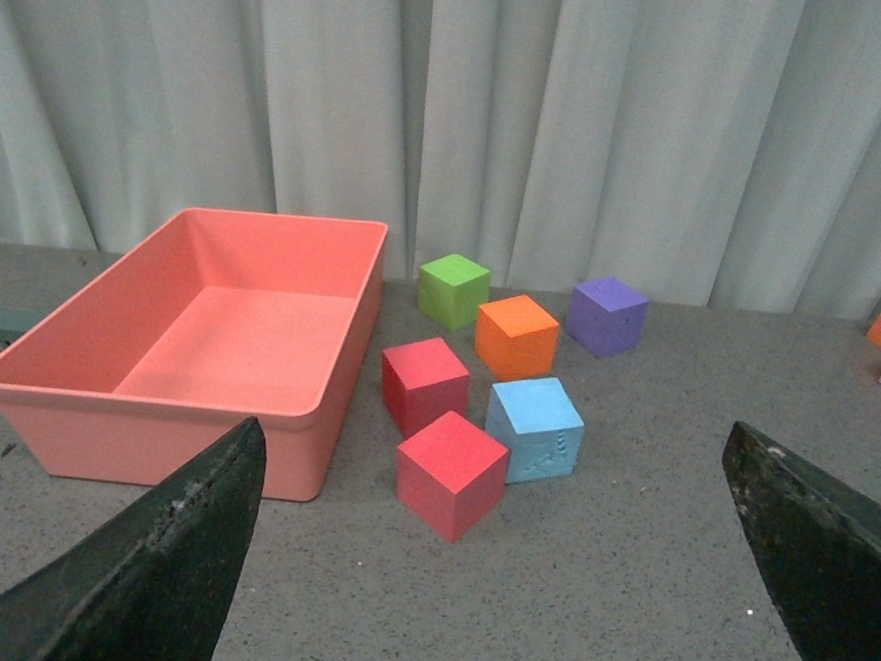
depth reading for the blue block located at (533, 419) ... 43.1 cm
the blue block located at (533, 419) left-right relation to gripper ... Right
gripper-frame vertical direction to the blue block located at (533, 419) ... Down
